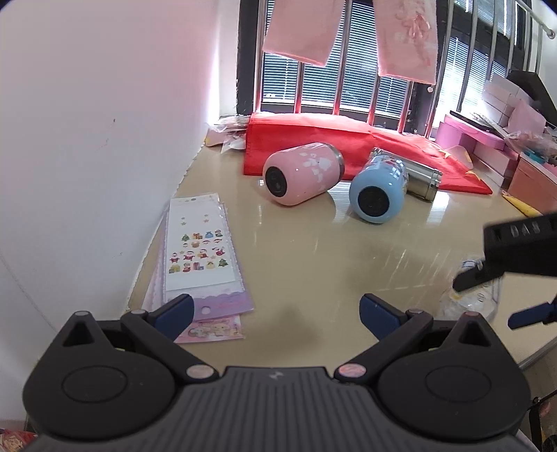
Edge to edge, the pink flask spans 0.08 m.
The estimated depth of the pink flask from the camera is 0.34 m.
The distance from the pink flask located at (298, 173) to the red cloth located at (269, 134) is 0.27 m.
